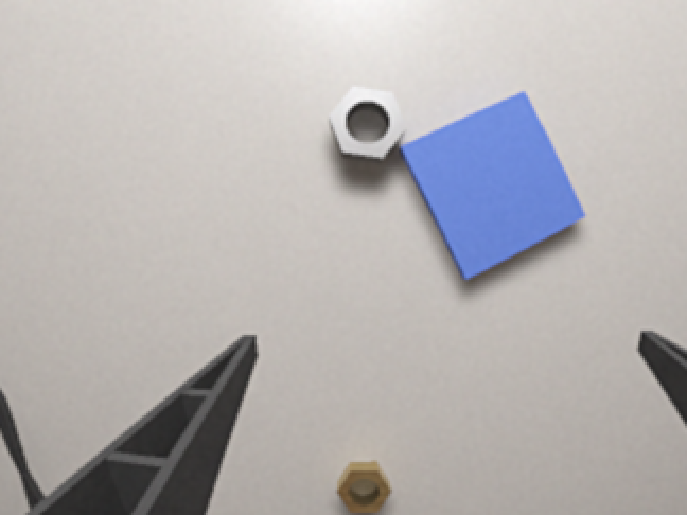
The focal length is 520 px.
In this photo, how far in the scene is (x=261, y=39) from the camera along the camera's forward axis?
20.3 cm

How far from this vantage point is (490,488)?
0.668ft

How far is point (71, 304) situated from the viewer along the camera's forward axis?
204mm

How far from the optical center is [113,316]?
0.204 metres

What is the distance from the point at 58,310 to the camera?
0.205m

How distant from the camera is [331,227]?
0.203m

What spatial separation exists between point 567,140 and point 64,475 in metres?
0.271

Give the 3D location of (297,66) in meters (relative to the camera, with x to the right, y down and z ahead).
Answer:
(-0.019, -0.078, 0.203)

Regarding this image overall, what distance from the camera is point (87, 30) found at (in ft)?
0.668

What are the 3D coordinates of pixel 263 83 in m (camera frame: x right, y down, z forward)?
(-0.033, -0.071, 0.203)

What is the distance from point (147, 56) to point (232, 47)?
38mm

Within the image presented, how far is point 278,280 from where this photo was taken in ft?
0.668
